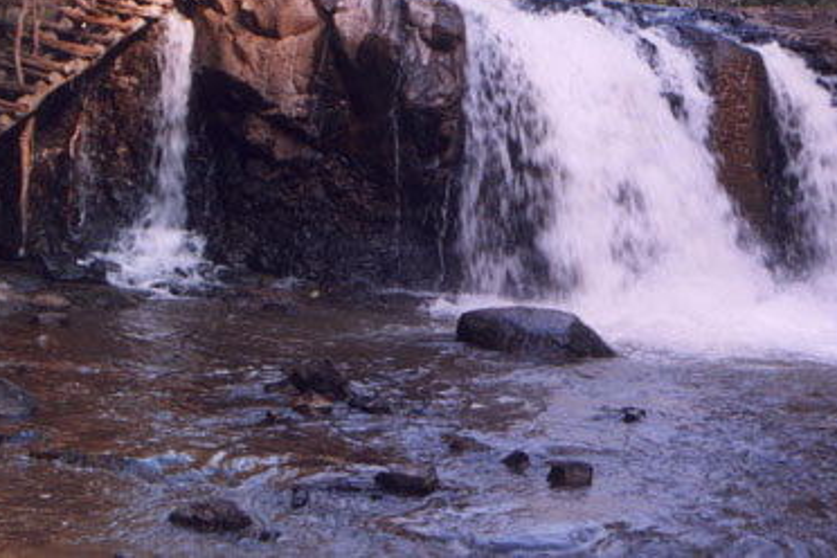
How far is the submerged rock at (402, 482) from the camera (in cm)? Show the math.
Edges: (372, 481), (440, 483)
Physical size ≈ 28.8 cm
Size in the image = √((440 − 372)² + (483 − 481)²) = 68 px
Focal length ≈ 1050 px
Depth = focal length × physical size / size in the image = 1050 × 28.8 / 68 = 444.7 cm
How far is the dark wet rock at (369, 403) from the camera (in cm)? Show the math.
Edges: (346, 402), (391, 408)
Physical size ≈ 25.1 cm
Size in the image = √((391 − 346)² + (408 − 402)²) = 45 px
Depth = focal length × physical size / size in the image = 1050 × 25.1 / 45 = 585.7 cm
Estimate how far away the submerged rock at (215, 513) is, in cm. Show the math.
Edges: (167, 518), (252, 518)
Physical size ≈ 31.5 cm
Size in the image = 252 − 167 = 85 px
Depth = focal length × physical size / size in the image = 1050 × 31.5 / 85 = 389.1 cm
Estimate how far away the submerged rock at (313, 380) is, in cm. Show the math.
Edges: (285, 372), (349, 387)
Physical size ≈ 37.2 cm
Size in the image = √((349 − 285)² + (387 − 372)²) = 66 px
Depth = focal length × physical size / size in the image = 1050 × 37.2 / 66 = 591.8 cm
